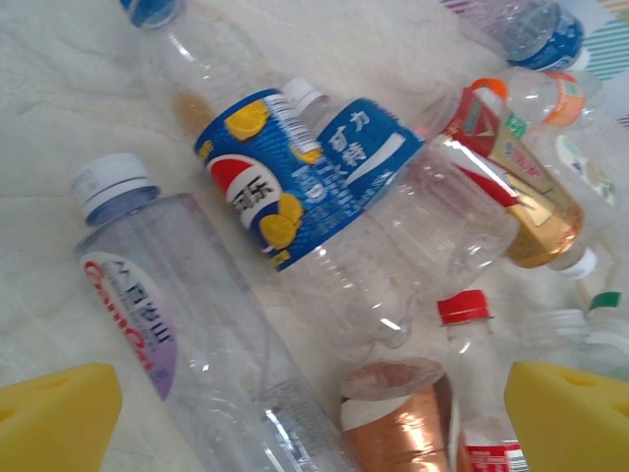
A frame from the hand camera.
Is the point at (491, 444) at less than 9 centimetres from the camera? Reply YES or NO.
NO
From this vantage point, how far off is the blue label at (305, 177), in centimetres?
18.1 centimetres
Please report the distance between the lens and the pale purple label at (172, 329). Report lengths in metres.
0.146 metres
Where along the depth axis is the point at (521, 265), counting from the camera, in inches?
11.9 inches
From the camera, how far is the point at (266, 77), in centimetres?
19.8 centimetres
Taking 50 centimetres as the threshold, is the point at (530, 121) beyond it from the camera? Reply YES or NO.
NO
